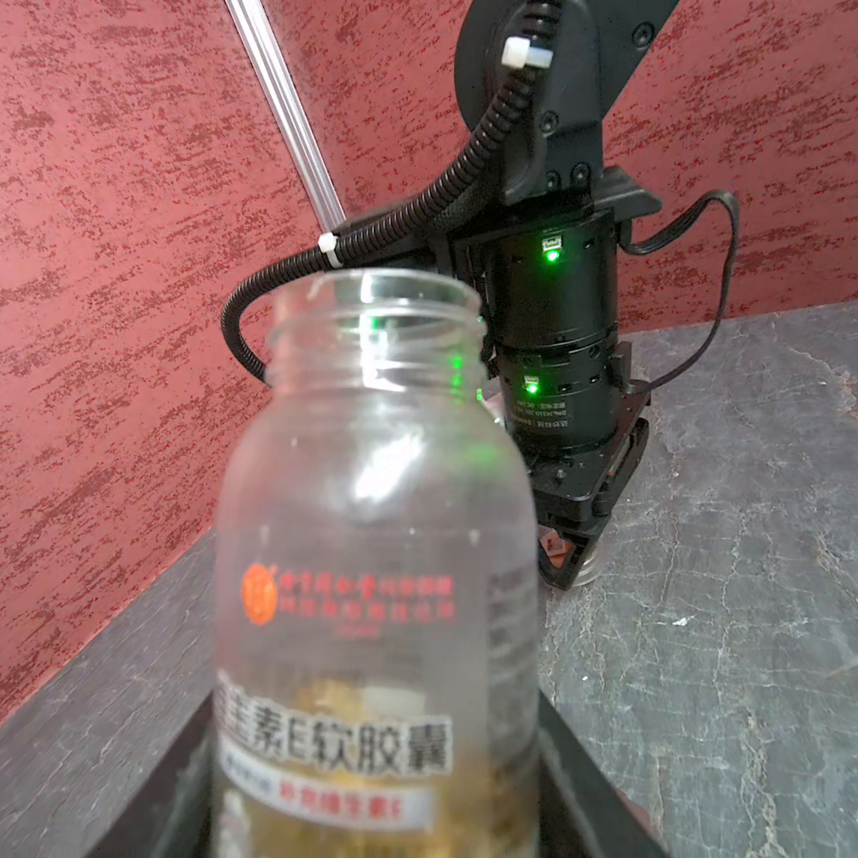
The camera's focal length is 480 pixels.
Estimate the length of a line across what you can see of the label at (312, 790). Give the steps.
True span ≈ 2.8 cm
Opposite edges: (219, 765), (432, 822)
Apparent span = √((432 − 219)² + (822 − 765)²) = 220 px
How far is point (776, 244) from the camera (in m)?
0.516
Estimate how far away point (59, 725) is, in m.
0.424
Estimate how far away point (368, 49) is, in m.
0.651
